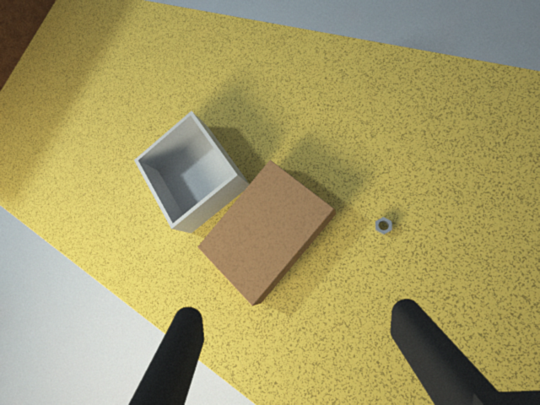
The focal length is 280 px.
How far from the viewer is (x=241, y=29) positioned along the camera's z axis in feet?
1.698

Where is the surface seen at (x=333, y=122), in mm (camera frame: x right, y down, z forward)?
(96, -120, 421)

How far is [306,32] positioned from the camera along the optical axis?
1.554 feet

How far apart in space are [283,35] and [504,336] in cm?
52.8

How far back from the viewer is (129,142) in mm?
534

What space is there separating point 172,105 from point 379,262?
0.446 metres

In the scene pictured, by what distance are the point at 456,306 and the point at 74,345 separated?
5.305ft

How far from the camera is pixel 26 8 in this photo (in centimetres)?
68.6

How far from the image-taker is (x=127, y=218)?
492 millimetres

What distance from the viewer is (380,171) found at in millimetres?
384

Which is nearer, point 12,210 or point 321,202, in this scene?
point 321,202

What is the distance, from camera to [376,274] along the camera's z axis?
355 mm

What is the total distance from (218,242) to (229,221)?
0.032 meters

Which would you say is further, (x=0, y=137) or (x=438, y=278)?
(x=0, y=137)

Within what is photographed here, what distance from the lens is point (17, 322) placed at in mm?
1459

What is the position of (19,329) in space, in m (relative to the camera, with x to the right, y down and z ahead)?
(-1.294, 0.657, 1.444)
